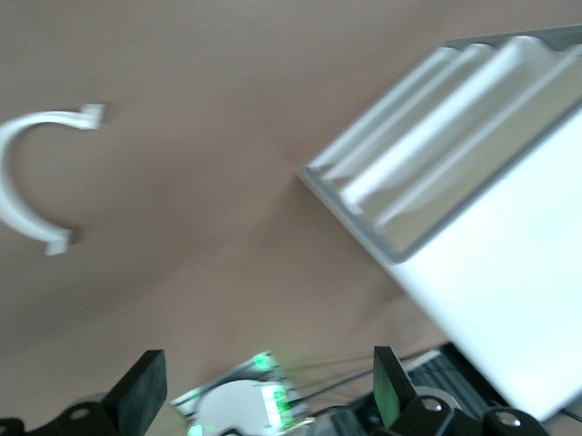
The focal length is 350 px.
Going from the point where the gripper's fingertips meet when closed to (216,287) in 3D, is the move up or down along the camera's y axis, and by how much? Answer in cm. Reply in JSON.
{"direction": "down", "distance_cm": 4.3}

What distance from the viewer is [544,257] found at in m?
0.29

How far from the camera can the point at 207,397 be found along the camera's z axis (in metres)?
0.64

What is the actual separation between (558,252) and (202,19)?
441 mm

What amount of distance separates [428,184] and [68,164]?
42.1 cm

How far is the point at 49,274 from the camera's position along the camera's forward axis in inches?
18.99

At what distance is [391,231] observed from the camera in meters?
0.31

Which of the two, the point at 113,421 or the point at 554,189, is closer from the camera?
the point at 113,421

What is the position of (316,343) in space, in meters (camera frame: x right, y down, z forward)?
(0.042, 0.233, 0.673)

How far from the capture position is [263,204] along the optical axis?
1.734 feet

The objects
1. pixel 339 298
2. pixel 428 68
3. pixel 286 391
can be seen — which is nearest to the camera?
pixel 428 68

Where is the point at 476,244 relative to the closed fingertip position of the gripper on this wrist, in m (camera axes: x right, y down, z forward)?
(0.152, -0.045, 0.107)

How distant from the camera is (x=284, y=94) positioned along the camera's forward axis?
47.2cm

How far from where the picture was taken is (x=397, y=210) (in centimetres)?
32.5

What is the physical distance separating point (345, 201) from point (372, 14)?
266 millimetres

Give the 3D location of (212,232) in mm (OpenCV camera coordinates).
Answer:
(-121, 16, 524)

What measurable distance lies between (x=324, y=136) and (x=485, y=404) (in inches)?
23.76

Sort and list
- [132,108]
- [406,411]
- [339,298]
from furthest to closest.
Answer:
[339,298]
[132,108]
[406,411]

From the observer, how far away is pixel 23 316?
19.51 inches

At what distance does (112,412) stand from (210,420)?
1.930ft

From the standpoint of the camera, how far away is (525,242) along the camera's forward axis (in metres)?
0.28

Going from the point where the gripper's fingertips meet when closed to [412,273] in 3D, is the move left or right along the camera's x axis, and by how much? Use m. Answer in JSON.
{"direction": "right", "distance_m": 0.102}

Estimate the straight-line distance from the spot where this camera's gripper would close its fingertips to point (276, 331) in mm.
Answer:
490

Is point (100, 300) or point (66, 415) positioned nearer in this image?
point (66, 415)

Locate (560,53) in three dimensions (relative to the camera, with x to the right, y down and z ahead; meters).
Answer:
(0.261, -0.166, 0.343)

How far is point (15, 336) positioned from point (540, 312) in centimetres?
65.9

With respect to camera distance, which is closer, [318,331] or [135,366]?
[135,366]
